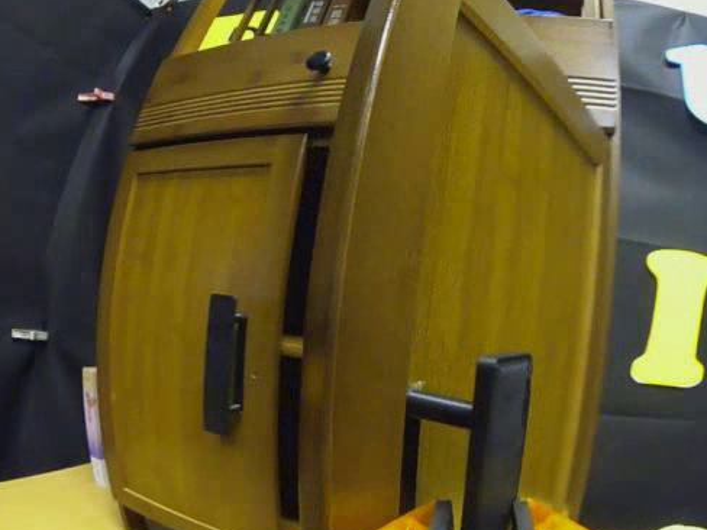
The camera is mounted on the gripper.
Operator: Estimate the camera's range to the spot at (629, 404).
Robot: 82.2 centimetres
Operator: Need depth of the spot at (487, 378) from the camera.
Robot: 11.4 centimetres
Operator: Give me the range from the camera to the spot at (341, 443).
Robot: 12.6 centimetres
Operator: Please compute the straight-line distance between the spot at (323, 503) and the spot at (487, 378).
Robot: 6.6 centimetres
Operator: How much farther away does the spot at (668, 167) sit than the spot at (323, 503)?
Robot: 71.4 centimetres
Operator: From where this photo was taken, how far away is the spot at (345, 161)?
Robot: 13.5 centimetres
